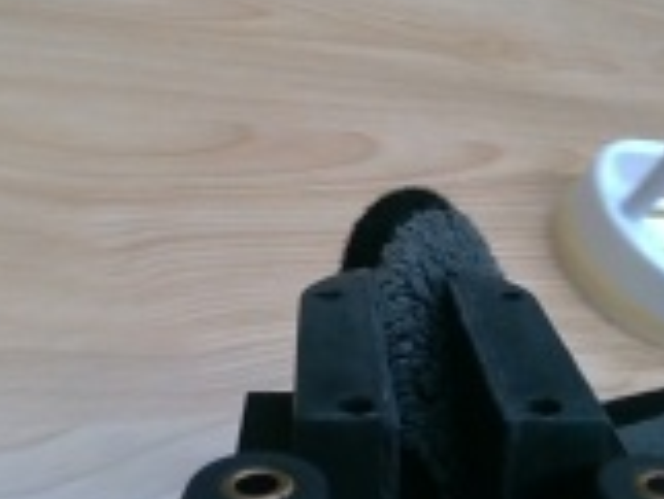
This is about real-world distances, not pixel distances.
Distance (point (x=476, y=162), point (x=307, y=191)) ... 7.0 centimeters
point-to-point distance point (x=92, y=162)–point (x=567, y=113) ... 19.0 centimeters
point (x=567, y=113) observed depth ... 34.3 centimeters
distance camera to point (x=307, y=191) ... 25.4 centimeters
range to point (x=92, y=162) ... 23.1 centimeters
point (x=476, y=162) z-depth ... 29.7 centimeters
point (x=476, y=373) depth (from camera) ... 8.4 centimeters
